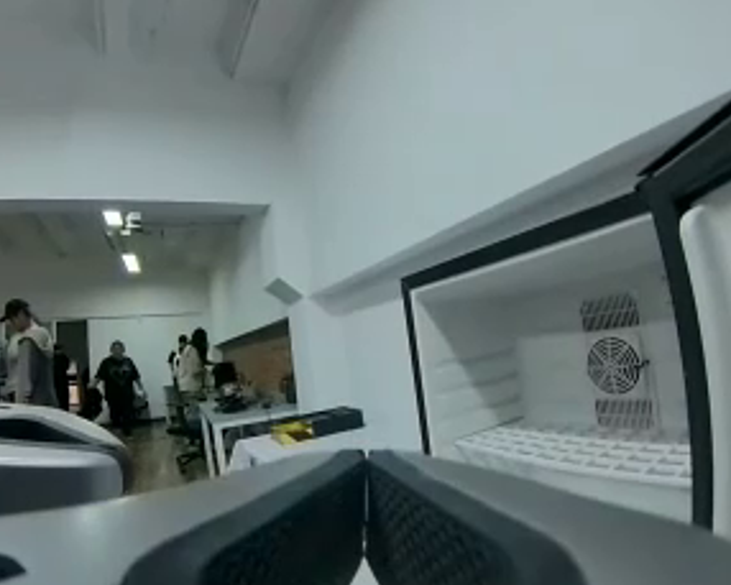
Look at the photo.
Quick one: the spot at pixel (x=469, y=376) or the spot at pixel (x=139, y=210), which is farther out from the camera? spot at pixel (x=139, y=210)
Say whether the spot at pixel (x=681, y=118) sits closer to the lens than the spot at pixel (x=307, y=131) does. (Y/N) Y
Where along the depth axis is the spot at pixel (x=287, y=410), counting from the camera (metres)? Just the number. 2.51
